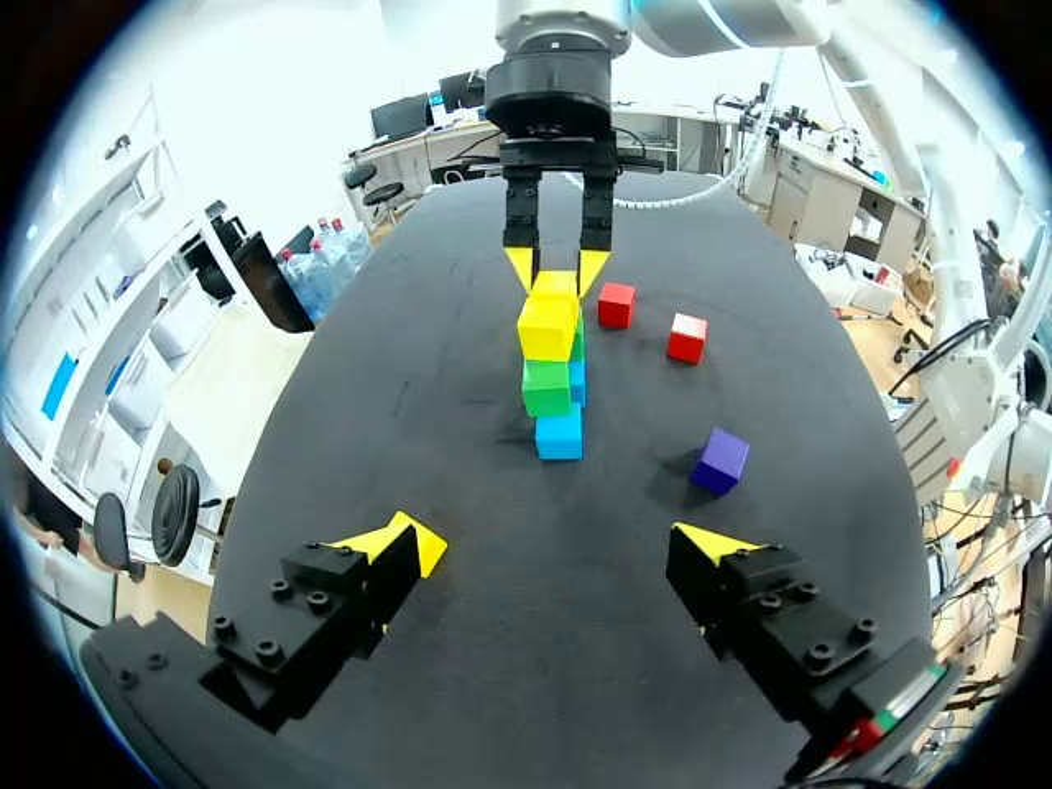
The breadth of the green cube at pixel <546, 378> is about 3.0 cm.
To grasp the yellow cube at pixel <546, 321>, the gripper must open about 3.3 cm.
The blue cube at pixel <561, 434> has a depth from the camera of 22.8 cm.
